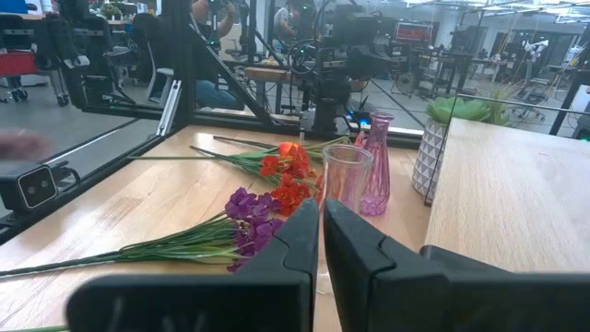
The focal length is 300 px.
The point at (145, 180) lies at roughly 47.7 centimeters from the camera.
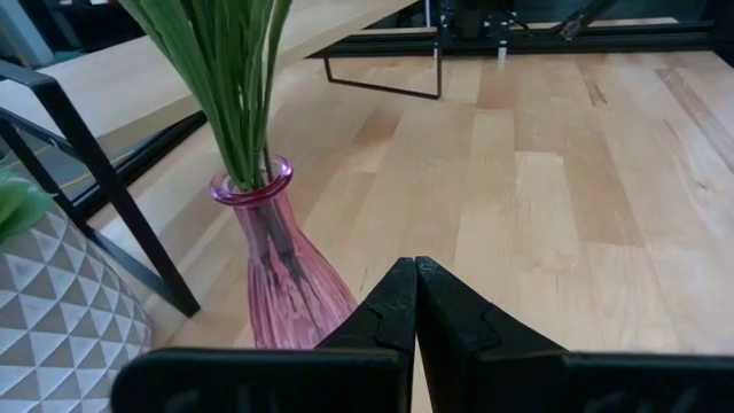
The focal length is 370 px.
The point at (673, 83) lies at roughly 49.0 centimeters from the camera.
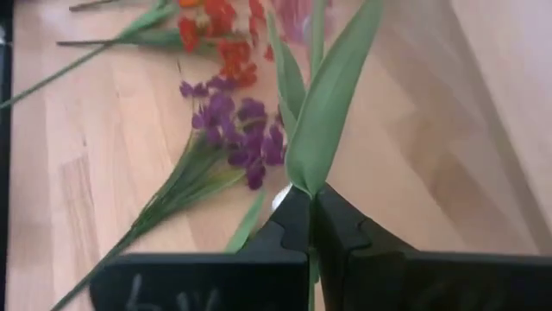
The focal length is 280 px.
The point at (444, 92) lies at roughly 32.7 centimeters from the camera.
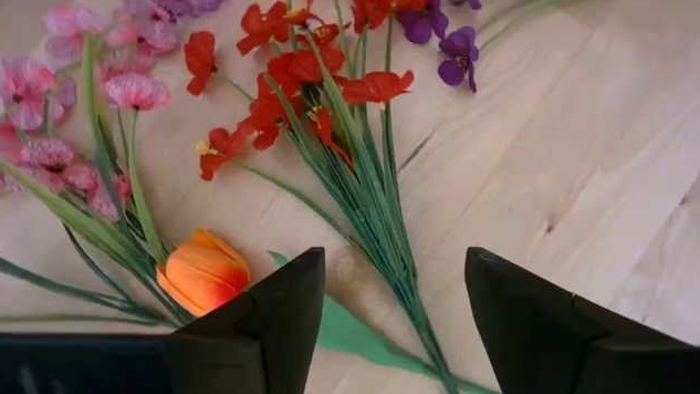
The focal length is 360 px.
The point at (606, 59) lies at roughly 21.3 centimeters from the camera.
